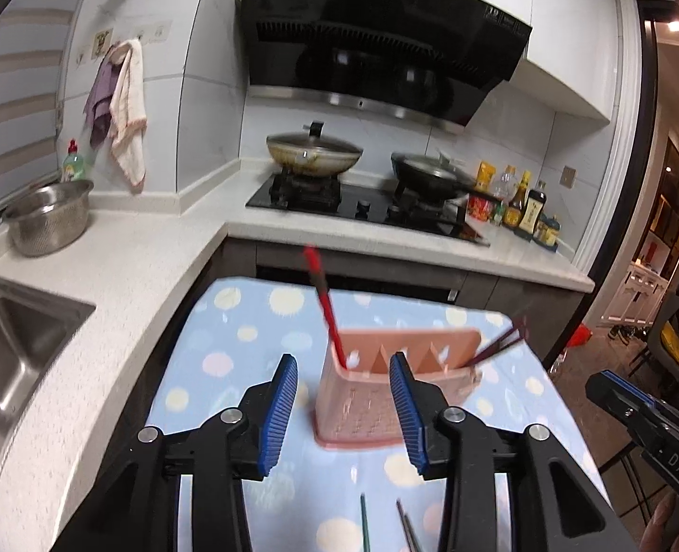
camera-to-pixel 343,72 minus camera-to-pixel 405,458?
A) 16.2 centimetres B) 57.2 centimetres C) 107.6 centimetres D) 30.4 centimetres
B
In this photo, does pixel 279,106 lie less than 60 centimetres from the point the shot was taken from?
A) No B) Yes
A
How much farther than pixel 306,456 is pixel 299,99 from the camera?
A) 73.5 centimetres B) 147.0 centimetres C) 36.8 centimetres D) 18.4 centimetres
A
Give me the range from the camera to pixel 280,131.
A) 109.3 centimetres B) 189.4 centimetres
A
